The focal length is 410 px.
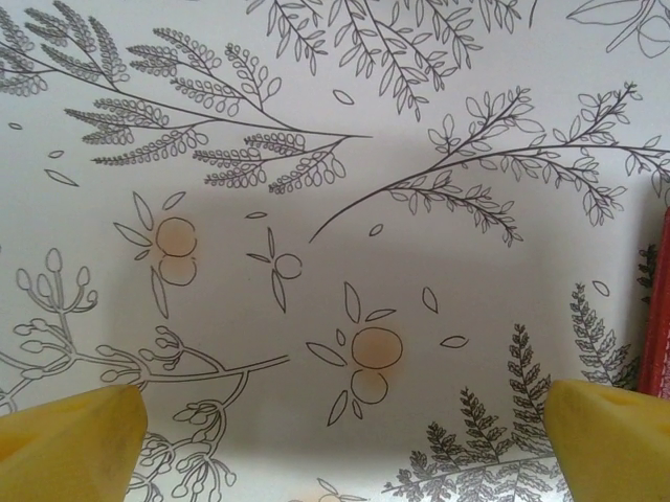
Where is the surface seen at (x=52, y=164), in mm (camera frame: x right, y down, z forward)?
(-73, -22, 103)

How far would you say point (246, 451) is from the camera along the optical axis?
10.5 cm

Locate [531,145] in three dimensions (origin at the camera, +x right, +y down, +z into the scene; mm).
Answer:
(48, -26, 100)

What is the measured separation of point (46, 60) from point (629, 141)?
0.484 feet

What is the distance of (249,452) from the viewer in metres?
0.10

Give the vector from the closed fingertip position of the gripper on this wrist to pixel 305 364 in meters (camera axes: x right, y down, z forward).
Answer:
(-0.010, -0.006, 0.010)

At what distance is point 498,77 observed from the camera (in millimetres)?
100

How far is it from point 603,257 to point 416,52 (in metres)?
0.07

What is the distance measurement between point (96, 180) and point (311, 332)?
0.220 ft

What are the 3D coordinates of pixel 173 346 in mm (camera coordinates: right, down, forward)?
(-43, 24, 104)

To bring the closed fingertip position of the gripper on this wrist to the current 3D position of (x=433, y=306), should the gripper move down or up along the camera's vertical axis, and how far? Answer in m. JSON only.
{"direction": "up", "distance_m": 0.020}

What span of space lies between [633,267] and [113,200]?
5.21 inches

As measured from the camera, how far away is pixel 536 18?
99mm

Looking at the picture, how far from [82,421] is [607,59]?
0.14 m

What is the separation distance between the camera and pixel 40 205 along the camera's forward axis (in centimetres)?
10.4

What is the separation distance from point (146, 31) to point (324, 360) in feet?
0.31

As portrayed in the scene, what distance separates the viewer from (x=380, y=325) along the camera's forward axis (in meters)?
0.10

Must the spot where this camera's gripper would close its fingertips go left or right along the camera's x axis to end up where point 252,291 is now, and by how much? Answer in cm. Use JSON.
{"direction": "left", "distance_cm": 2.4}

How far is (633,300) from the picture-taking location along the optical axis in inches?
3.98

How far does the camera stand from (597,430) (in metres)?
0.07

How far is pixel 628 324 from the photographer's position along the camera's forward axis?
10.1cm

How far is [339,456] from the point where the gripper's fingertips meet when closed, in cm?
2.1
